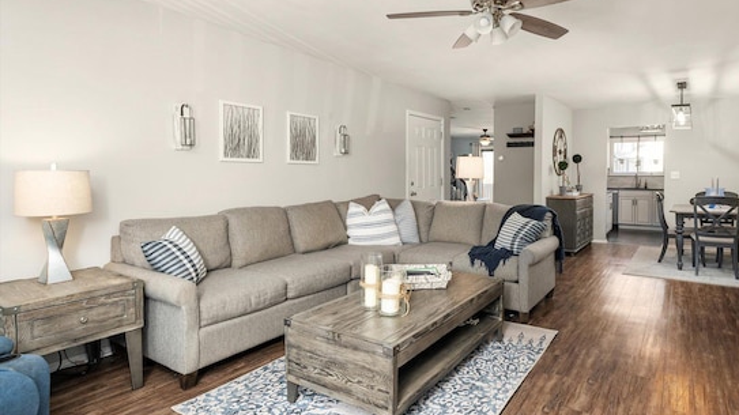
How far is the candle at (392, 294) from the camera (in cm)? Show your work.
Edges: (392, 277), (389, 316)
Physical span ≈ 21.0 cm
Apparent span = √((392 - 389)² + (316 - 277)²) = 39 px
Focal length ≈ 440 px
Distance = focal length × physical span / apparent span = 440 × 21.0 / 39 = 236.9 cm
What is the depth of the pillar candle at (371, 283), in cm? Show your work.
Edges: (372, 263), (369, 308)
Physical span ≈ 25.6 cm
Apparent span = √((372 - 369)² + (308 - 263)²) = 45 px
Distance = focal length × physical span / apparent span = 440 × 25.6 / 45 = 250.3 cm
